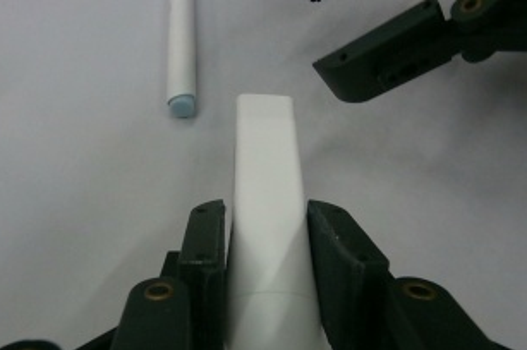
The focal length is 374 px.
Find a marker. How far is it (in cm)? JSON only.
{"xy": [182, 57], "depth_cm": 16.6}
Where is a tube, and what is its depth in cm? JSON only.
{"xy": [267, 249], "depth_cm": 8.0}
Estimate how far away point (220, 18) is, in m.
0.196
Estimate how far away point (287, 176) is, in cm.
9.1
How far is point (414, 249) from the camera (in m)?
0.137
